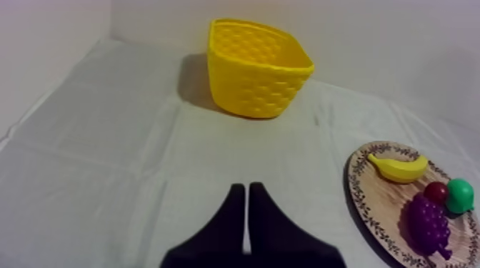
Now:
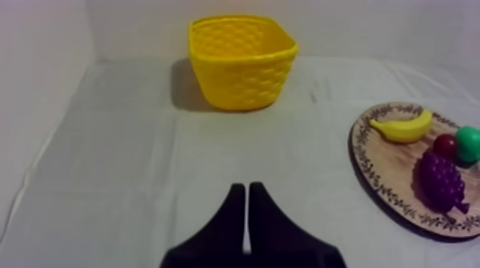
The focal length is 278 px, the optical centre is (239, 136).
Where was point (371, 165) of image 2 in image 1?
[363, 196]
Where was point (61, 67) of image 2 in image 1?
[74, 31]
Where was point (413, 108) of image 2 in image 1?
[410, 152]
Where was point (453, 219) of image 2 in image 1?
[434, 263]
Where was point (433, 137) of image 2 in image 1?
[425, 183]
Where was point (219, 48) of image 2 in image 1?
[234, 52]
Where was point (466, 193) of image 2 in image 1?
[449, 241]
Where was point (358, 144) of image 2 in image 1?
[353, 174]
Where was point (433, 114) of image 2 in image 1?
[429, 161]
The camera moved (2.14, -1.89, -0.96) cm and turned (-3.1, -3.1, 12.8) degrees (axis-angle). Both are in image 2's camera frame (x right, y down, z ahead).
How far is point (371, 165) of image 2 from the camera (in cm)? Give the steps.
Same point in image 1: (363, 196)
Lens distortion: too large to triangulate
Estimated depth ≈ 39.6 cm
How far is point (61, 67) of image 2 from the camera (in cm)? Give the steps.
Same point in image 1: (74, 31)
Lens distortion: too large to triangulate
Estimated depth ≈ 50.2 cm
